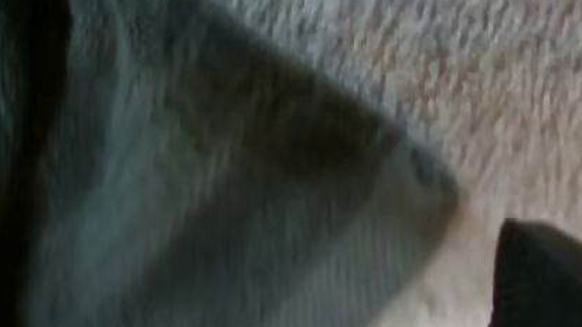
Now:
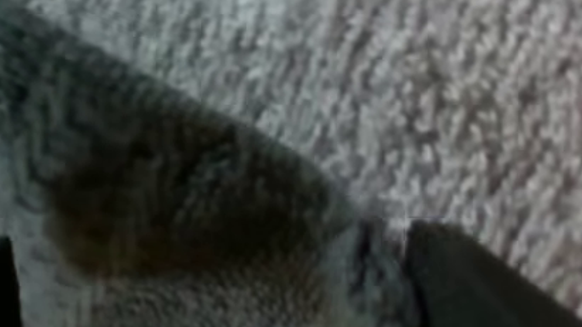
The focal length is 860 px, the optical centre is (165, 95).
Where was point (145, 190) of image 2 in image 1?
[238, 118]
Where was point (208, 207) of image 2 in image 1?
[280, 133]
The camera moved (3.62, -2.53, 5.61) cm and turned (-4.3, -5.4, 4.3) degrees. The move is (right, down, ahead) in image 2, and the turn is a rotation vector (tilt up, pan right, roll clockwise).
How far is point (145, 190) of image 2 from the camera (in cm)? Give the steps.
Match in image 1: (238, 118)
Lens distortion: small
Without the rotation = (238, 118) rotated by (4.3, 5.4, -4.3) degrees = (320, 45)
Disparity in x = 320 - 145 = 175 px
Pixels from centre = 320 - 165 = 155 px
Depth = (focal length × move right - pixels from centre × move ahead) / disparity = (860 × 3.62 - 155 × 5.61) / 175 = (3113.2 - 869.55) / 175 = 2243.65 / 175 = 12.8 cm
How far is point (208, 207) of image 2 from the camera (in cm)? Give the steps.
Match in image 1: (280, 133)
Lens distortion: small
Without the rotation = (280, 133) rotated by (4.3, 5.4, -4.3) degrees = (364, 57)
Disparity in x = 364 - 208 = 156 px
Pixels from centre = 364 - 165 = 199 px
Depth = (focal length × move right - pixels from centre × move ahead) / disparity = (860 × 3.62 - 199 × 5.61) / 156 = (3113.2 - 1116.39) / 156 = 1996.81 / 156 = 12.8 cm
